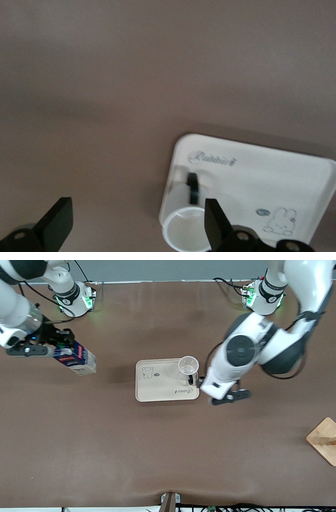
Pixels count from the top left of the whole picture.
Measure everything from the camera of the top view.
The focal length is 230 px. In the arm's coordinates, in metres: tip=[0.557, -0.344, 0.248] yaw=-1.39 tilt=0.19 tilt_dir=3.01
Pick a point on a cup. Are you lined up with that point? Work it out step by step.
Cup: pixel (188, 238)
Spot straight below the gripper: (154, 122)
Offset right in the image ≈ 0.060 m
Offset up in the image ≈ -0.198 m
Image right, in the arm's axes = (cos(yaw), sin(yaw)) = (cos(-1.39), sin(-1.39)) = (0.180, -0.984)
Image up, in the arm's axes = (-sin(yaw), cos(yaw)) = (0.984, 0.180)
Move = offset right * image right + offset up * image up = 0.060 * (0.180, -0.984) + (-0.198) * (0.984, 0.180) = (-0.184, -0.095) m
Goal = tip + move = (0.557, -0.344) + (-0.184, -0.095) = (0.373, -0.439) m
Distance to move = sqrt((-0.184)^2 + (-0.095)^2) = 0.207 m
Lined up (within 0.02 m)? 0.207 >= 0.02, so no
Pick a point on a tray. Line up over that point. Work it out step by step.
Tray: pixel (266, 172)
Spot straight below the gripper: (154, 122)
Offset right in the image ≈ 0.211 m
Offset up in the image ≈ -0.098 m
Image right, in the arm's axes = (cos(yaw), sin(yaw)) = (cos(-1.39), sin(-1.39)) = (0.180, -0.984)
Image up, in the arm's axes = (-sin(yaw), cos(yaw)) = (0.984, 0.180)
Move = offset right * image right + offset up * image up = 0.211 * (0.180, -0.984) + (-0.098) * (0.984, 0.180) = (-0.058, -0.225) m
Goal = tip + move = (0.557, -0.344) + (-0.058, -0.225) = (0.499, -0.569) m
Distance to move = sqrt((-0.058)^2 + (-0.225)^2) = 0.232 m
Lined up before the move (within 0.02 m)? 0.232 >= 0.02, so no
